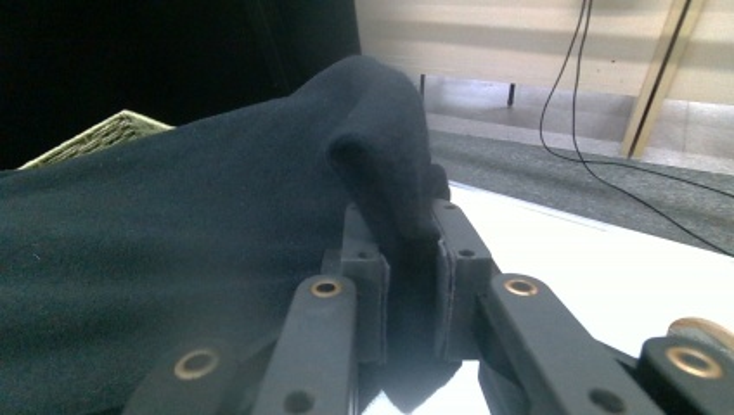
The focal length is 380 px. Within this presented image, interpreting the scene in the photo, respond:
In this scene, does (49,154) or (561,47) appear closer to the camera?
(49,154)

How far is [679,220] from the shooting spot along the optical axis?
3.652ft

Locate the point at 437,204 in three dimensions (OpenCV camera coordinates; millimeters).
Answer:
(20, -1, 105)

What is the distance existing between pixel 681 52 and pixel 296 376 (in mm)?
1416

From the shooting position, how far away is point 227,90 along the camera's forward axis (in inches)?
50.77

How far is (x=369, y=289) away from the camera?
77 mm

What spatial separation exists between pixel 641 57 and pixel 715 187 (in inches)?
18.72

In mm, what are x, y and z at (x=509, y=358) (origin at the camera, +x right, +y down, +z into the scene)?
(23, 24, 60)

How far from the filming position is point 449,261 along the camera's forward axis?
7.8cm

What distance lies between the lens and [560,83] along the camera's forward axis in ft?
4.208

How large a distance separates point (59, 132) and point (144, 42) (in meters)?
0.322

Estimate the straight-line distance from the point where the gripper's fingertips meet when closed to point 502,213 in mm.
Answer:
336

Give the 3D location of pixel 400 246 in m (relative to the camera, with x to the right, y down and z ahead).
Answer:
(0.008, 0.009, 0.084)

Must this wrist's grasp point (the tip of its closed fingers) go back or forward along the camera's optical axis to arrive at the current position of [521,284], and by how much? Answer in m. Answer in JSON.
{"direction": "back", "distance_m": 0.041}

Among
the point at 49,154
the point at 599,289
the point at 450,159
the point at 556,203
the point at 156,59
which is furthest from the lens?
the point at 450,159

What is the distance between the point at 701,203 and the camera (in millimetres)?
1139

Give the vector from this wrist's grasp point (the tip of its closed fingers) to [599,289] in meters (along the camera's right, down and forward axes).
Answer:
(0.199, 0.067, 0.220)

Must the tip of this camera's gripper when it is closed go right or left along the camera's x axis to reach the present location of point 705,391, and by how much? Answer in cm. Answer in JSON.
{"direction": "right", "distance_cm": 3.6}

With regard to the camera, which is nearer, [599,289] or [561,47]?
[599,289]

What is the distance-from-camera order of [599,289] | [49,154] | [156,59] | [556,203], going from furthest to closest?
1. [556,203]
2. [156,59]
3. [49,154]
4. [599,289]

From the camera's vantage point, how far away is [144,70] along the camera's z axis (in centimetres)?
105.2

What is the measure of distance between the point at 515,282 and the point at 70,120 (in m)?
1.206

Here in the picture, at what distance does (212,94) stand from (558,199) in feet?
3.967

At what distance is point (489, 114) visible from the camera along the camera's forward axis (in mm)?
1666

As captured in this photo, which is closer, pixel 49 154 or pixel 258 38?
pixel 49 154

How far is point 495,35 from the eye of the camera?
128.9cm

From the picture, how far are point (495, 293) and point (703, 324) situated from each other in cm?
34.4
